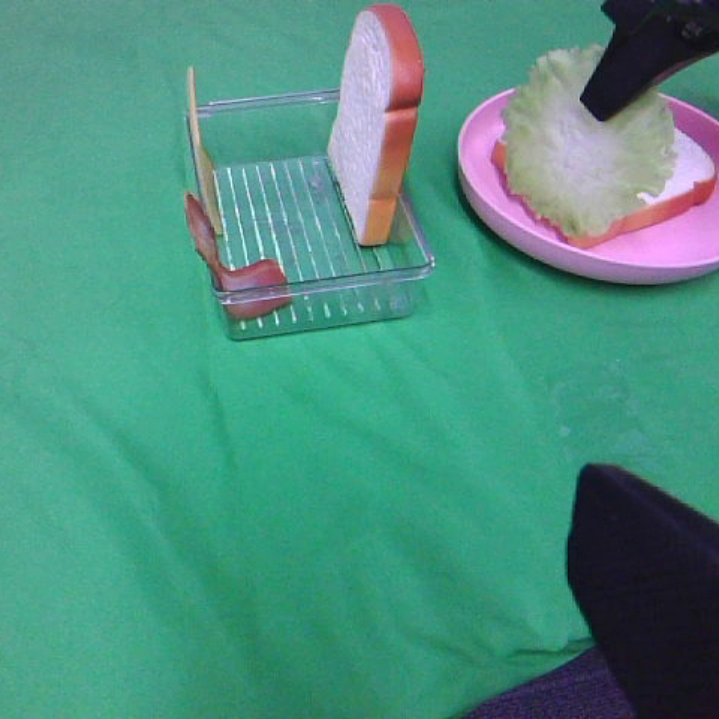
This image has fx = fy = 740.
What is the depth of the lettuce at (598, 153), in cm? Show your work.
Actual span ≈ 11.3 cm
Opposite edges: (516, 90), (651, 194)
Span in pixels = √((651 - 516)² + (194 - 90)²) = 170 px
Distance from the camera = focal length × actual span / span in pixels = 740 × 11.3 / 170 = 49.2 cm
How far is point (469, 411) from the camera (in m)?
0.431
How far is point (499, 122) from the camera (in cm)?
58.0
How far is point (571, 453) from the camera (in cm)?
41.3
